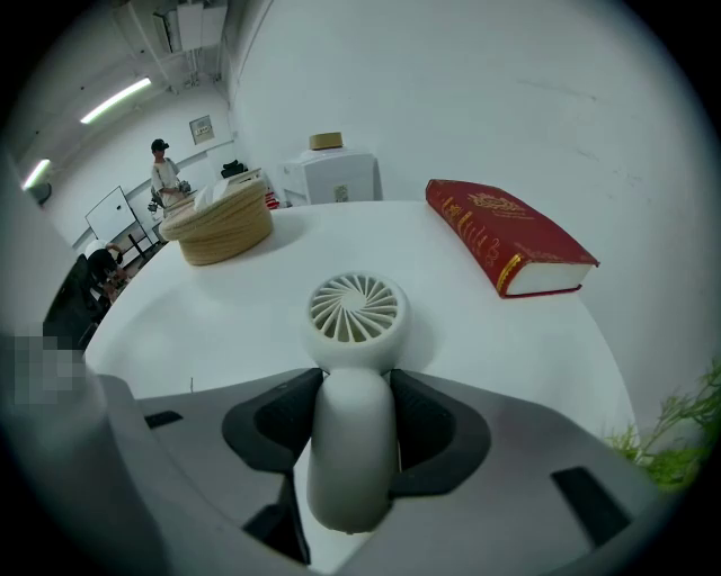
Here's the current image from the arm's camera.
Depth reading at the surface at (503, 179)? -> 29.3 centimeters
Compare the depth of the surface at (373, 134) and the surface at (435, 169). Which is farther? -> the surface at (373, 134)
Is the surface at (386, 142) located more distant from the camera compared to the surface at (420, 153)? Return a boolean. -> true
How far into the scene is the surface at (384, 177), counting from the camera? -> 59.4 centimeters
Estimate depth: the surface at (448, 172). -> 39.8 centimeters
Based on this photo, what's the distance between the surface at (386, 142) and the surface at (435, 169)? -> 22.2 centimeters
Any idea how far the surface at (448, 172) is from the surface at (420, 153)? -> 11.3 centimeters
